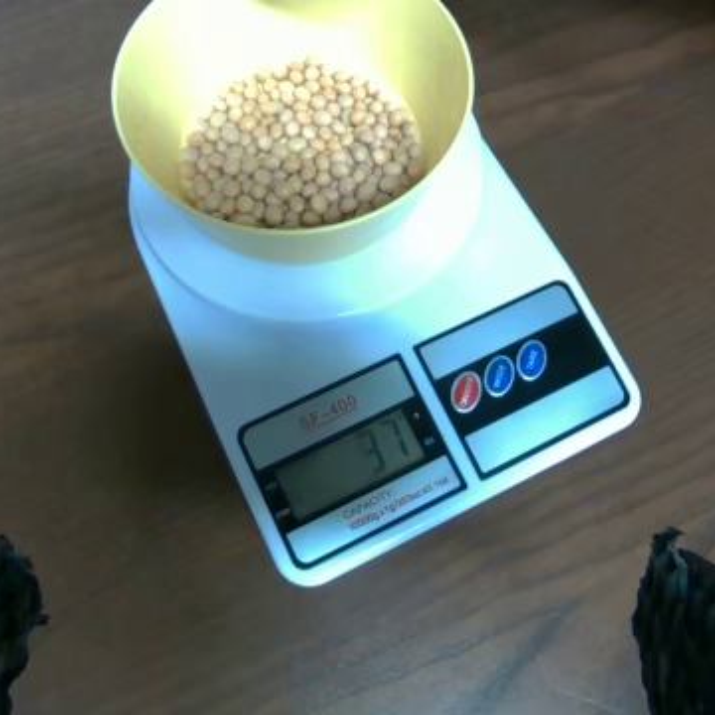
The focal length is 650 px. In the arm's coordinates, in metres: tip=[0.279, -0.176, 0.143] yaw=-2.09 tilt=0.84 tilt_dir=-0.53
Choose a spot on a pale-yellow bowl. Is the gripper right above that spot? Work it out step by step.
Pale-yellow bowl: at (199, 42)
Going straight down, the gripper lands at: (337, 605)
Offset right in the image ≈ -0.052 m
Offset up in the image ≈ 0.192 m
Image right, in the arm's axes = (cos(yaw), sin(yaw)) = (cos(-2.09), sin(-2.09)) = (-0.496, -0.868)
Image up, in the arm's axes = (-sin(yaw), cos(yaw)) = (0.868, -0.496)
Move = offset right * image right + offset up * image up = -0.052 * (-0.496, -0.868) + 0.192 * (0.868, -0.496) = (0.192, -0.050) m
New position = tip + move = (0.279, -0.176) + (0.192, -0.050) = (0.471, -0.226) m
Length of the move = sqrt(0.192^2 + (-0.050)^2) = 0.198 m
Lined up (within 0.02 m)? 0.198 >= 0.02, so no
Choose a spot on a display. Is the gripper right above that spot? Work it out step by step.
Display: at (370, 453)
Going straight down, the gripper lands at: (337, 605)
Offset right in the image ≈ 0.012 m
Offset up in the image ≈ 0.052 m
Image right, in the arm's axes = (cos(yaw), sin(yaw)) = (cos(-2.09), sin(-2.09)) = (-0.496, -0.868)
Image up, in the arm's axes = (-sin(yaw), cos(yaw)) = (0.868, -0.496)
Move = offset right * image right + offset up * image up = 0.012 * (-0.496, -0.868) + 0.052 * (0.868, -0.496) = (0.039, -0.036) m
New position = tip + move = (0.279, -0.176) + (0.039, -0.036) = (0.318, -0.212) m
Length of the move = sqrt(0.039^2 + (-0.036)^2) = 0.053 m
Lined up (within 0.02 m)? 0.053 >= 0.02, so no
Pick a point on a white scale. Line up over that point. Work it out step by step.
White scale: at (410, 370)
Going straight down, the gripper lands at: (337, 605)
Offset right in the image ≈ 0.027 m
Offset up in the image ≈ 0.082 m
Image right, in the arm's axes = (cos(yaw), sin(yaw)) = (cos(-2.09), sin(-2.09)) = (-0.496, -0.868)
Image up, in the arm's axes = (-sin(yaw), cos(yaw)) = (0.868, -0.496)
Move = offset right * image right + offset up * image up = 0.027 * (-0.496, -0.868) + 0.082 * (0.868, -0.496) = (0.058, -0.064) m
New position = tip + move = (0.279, -0.176) + (0.058, -0.064) = (0.337, -0.240) m
Length of the move = sqrt(0.058^2 + (-0.064)^2) = 0.086 m
Lined up already (within 0.02 m)? 0.086 >= 0.02, so no
